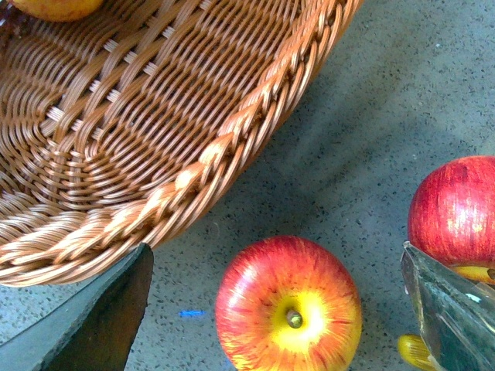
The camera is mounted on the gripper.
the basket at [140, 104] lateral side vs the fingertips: left
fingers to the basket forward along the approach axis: 13 centimeters
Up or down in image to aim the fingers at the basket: up
